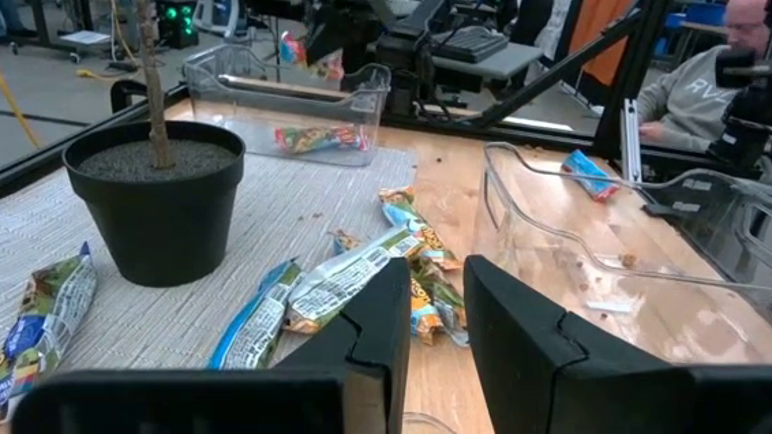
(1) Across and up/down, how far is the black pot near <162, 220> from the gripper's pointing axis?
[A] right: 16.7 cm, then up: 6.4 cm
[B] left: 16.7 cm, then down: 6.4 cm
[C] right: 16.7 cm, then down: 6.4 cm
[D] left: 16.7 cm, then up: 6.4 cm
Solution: [B] left: 16.7 cm, then down: 6.4 cm
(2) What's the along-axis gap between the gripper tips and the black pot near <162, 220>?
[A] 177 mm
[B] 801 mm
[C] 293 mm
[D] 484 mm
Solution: [A] 177 mm
